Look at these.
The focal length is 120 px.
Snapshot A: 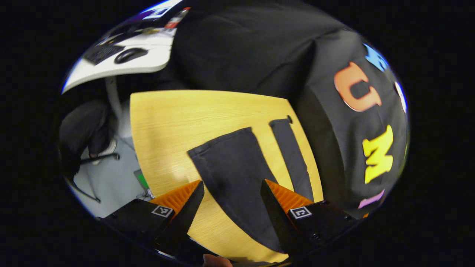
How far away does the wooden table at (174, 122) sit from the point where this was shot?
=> 21.5 cm.
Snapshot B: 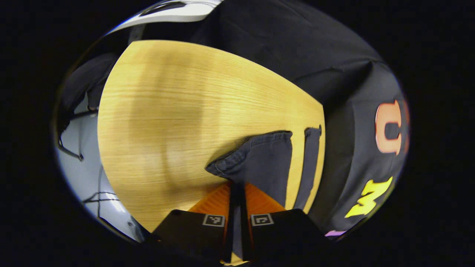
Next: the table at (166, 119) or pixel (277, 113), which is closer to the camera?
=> The table at (166, 119) is the nearer one.
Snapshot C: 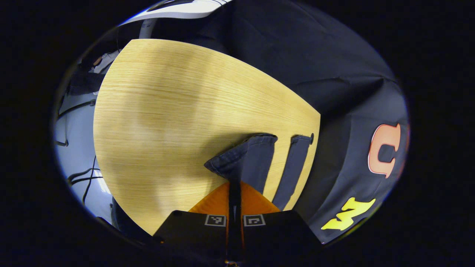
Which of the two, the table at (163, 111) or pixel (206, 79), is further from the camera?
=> pixel (206, 79)
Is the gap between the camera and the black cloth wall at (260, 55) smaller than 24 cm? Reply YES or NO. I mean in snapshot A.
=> NO
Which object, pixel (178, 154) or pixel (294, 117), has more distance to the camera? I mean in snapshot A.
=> It's pixel (294, 117).
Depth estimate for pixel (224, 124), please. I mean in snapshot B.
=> Somewhere near 15.8 cm.
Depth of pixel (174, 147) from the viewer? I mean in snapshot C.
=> It's roughly 14.7 cm from the lens.
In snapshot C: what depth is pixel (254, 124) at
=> Maybe 23.6 cm.
